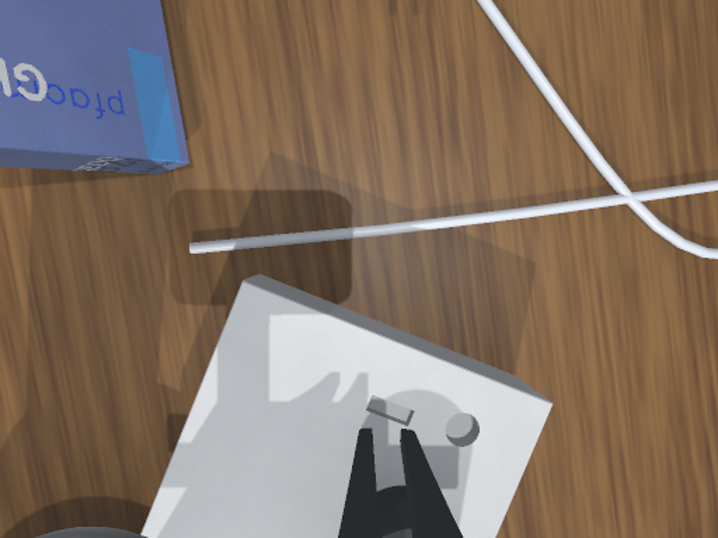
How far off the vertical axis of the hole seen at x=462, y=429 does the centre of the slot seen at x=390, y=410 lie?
3 cm

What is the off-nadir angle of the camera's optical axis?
5 deg

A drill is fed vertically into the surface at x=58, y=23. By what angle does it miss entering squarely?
55 deg

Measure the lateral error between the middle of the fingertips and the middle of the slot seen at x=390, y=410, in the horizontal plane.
2 cm

